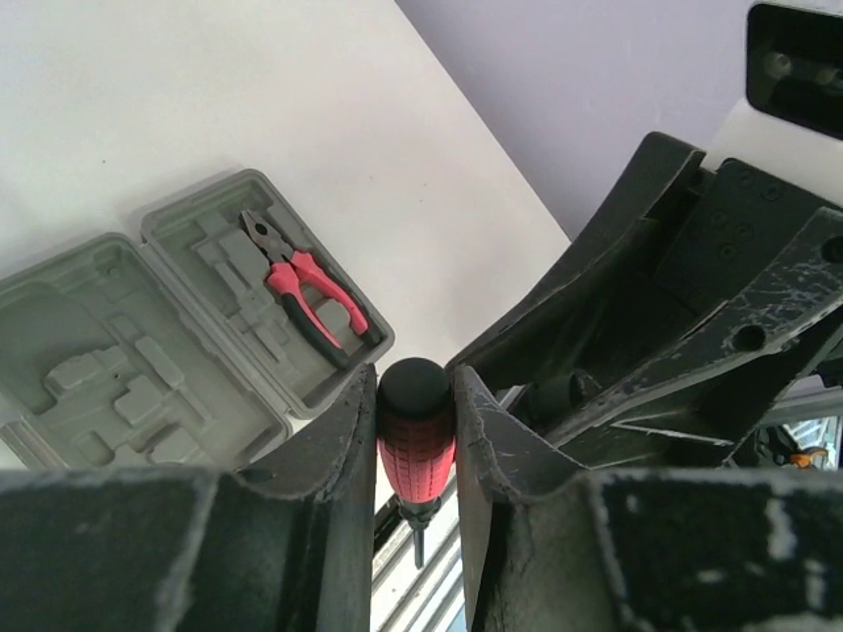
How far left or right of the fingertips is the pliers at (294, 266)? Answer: 10.9 centimeters to the left
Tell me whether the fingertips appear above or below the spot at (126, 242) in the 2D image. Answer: below
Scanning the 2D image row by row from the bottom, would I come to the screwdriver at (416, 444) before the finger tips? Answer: yes
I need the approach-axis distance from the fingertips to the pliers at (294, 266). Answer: 23.5 centimeters
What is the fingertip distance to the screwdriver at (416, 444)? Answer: 2.1 centimeters
